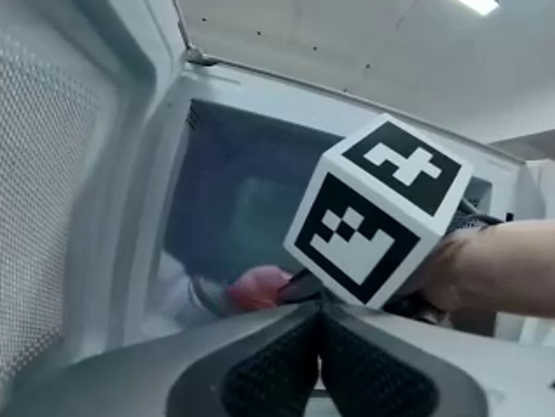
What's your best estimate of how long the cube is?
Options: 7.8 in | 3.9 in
3.9 in
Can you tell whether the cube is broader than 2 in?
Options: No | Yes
Yes
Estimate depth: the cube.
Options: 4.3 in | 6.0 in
4.3 in
